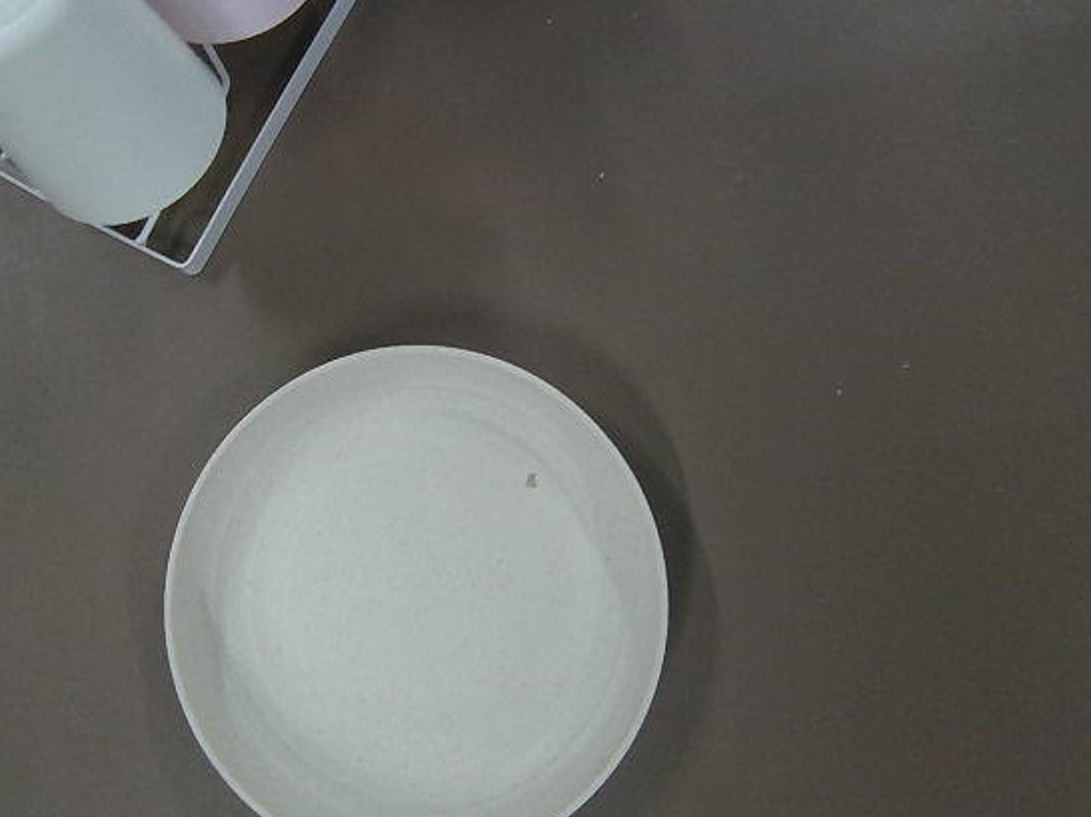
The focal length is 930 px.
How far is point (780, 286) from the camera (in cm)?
40.1
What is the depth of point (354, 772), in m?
0.375
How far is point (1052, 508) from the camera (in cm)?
37.8
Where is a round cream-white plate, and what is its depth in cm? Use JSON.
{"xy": [416, 588], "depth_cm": 38.7}
